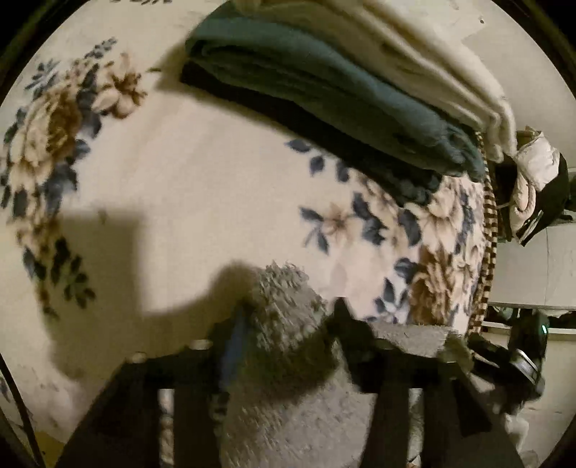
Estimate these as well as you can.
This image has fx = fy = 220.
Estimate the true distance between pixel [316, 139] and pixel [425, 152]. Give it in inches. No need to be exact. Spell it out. four inches
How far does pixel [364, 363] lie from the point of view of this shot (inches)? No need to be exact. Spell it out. three inches
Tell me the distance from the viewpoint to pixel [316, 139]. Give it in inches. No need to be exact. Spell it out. seven inches
